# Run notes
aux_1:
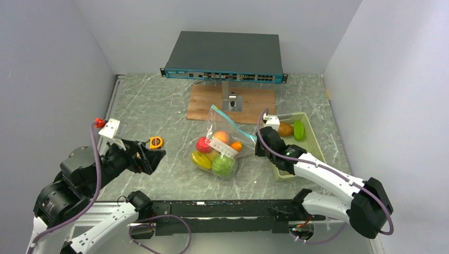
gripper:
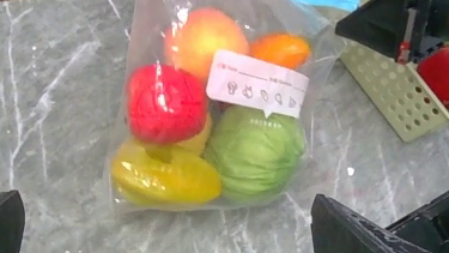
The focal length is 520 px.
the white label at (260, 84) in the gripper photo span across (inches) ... 1.6
